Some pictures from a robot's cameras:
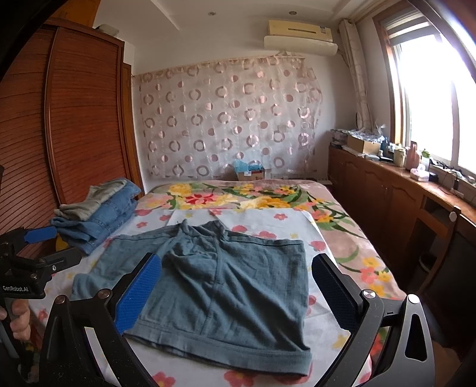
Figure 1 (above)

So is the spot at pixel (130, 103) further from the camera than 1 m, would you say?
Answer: Yes
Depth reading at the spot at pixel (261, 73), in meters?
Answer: 1.72
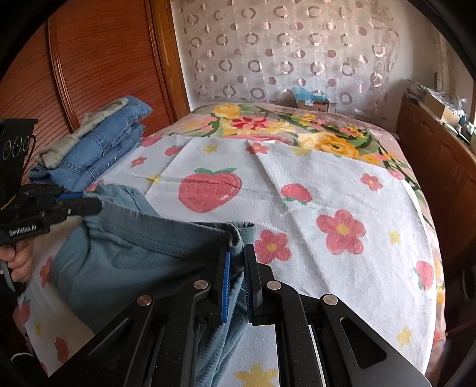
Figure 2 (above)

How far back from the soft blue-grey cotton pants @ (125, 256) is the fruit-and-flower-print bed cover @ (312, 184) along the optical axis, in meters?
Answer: 0.06
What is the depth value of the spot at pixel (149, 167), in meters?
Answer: 0.28
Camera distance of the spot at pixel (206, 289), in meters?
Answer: 0.08
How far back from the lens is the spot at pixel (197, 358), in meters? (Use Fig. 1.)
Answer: 0.14
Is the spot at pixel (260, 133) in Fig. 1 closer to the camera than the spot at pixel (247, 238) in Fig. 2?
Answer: No
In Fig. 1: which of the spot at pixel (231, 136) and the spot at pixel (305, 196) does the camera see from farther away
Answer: spot at pixel (231, 136)
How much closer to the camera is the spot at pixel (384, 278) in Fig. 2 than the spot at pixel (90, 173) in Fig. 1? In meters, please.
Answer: 0.76
